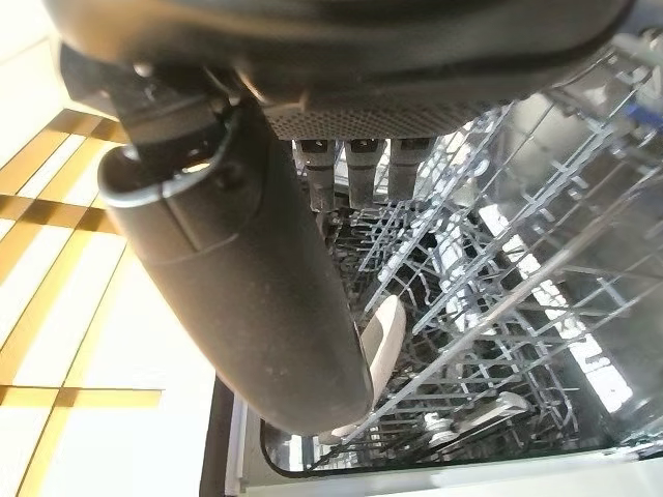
the spot at pixel <221, 359> distance from lens (inches) = 2.7
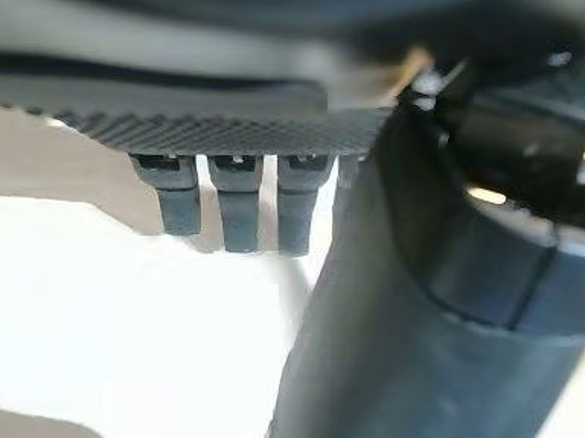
the spot at pixel <165, 196> distance from lens (inches) = 5.3
